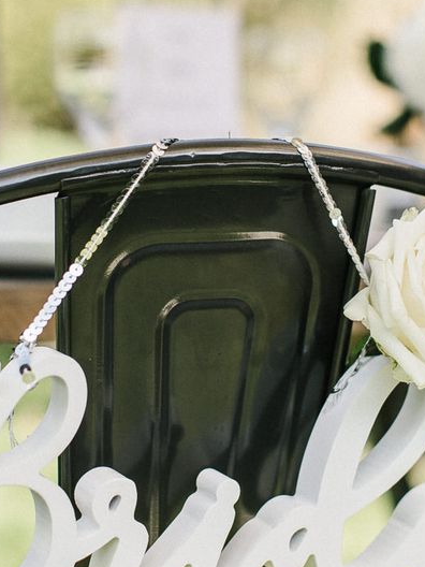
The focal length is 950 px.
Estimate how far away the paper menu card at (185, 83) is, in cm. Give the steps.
Opposite edges: (178, 6), (178, 138)
Physical size ≈ 18.3 cm
Apparent size = 138 - 6 = 132 px
Depth = focal length × physical size / apparent size = 950 × 18.3 / 132 = 131.7 cm
